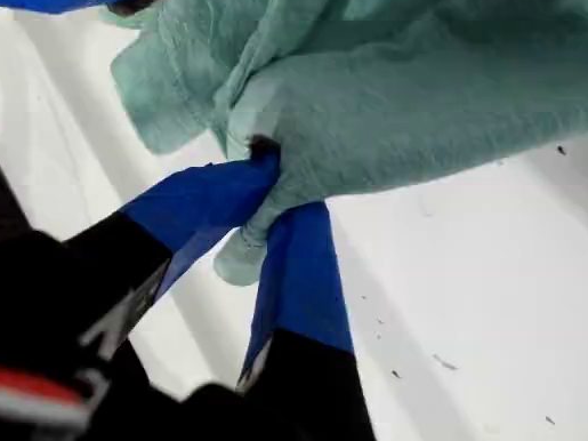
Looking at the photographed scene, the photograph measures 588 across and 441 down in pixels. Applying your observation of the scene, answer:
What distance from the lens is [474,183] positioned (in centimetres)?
24.8

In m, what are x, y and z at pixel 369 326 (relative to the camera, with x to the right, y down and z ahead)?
(0.043, 0.060, 0.320)

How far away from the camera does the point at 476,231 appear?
253mm

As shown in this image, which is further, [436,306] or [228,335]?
[228,335]

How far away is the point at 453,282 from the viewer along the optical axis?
269mm

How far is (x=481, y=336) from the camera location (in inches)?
10.53

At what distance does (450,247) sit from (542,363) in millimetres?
63

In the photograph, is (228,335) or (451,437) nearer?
(451,437)

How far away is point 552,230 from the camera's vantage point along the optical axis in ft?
0.75

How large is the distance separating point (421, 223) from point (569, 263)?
0.217 feet

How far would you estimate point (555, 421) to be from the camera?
0.25m

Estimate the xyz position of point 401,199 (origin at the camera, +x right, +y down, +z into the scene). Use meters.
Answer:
(0.052, -0.010, 0.275)

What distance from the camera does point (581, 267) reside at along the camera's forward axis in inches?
8.90

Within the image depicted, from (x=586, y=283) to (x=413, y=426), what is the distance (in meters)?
0.14

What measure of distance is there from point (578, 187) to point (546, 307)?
0.05 metres

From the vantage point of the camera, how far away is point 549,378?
248mm

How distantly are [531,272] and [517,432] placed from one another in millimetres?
82

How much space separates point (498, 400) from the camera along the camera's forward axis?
27.1 cm

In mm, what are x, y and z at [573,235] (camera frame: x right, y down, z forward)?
(109, 6, 225)
